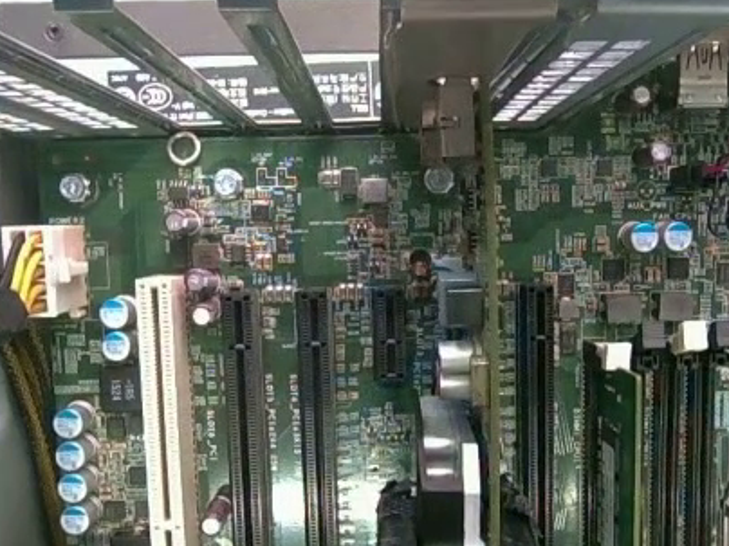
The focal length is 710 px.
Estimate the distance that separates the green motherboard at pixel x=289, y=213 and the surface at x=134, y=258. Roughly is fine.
distance from the green motherboard at pixel x=289, y=213 to the surface at x=134, y=258 is roughly 4 centimeters

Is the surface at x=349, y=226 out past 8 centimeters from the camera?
Yes

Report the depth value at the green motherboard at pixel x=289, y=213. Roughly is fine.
The green motherboard at pixel x=289, y=213 appears at a camera distance of 20 centimeters.

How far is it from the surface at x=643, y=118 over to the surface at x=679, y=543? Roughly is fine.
Measured point to point, the surface at x=643, y=118 and the surface at x=679, y=543 are 12 centimeters apart.

